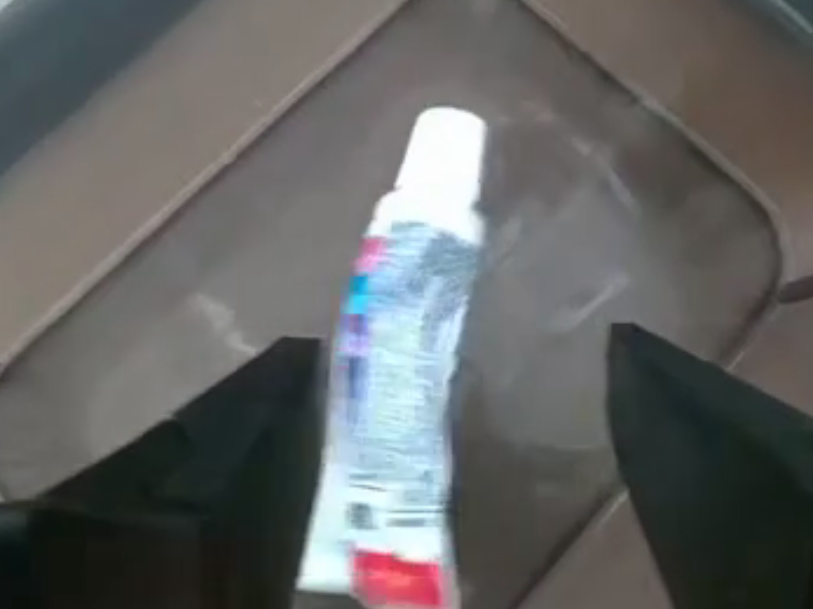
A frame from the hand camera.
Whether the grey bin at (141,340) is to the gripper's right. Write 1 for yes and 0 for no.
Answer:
0
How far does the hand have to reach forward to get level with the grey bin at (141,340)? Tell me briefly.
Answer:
Something like 0.062 metres.
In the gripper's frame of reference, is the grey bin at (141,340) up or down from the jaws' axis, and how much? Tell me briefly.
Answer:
Move the gripper 0.033 metres down.
